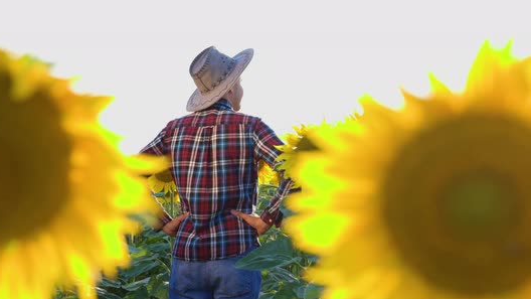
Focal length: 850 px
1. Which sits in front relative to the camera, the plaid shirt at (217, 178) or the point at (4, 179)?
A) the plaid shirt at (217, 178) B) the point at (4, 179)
B) the point at (4, 179)
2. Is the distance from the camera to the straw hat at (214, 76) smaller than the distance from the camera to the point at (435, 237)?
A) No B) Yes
A) No
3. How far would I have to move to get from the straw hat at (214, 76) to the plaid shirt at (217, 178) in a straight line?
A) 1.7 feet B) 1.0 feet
A) 1.7 feet
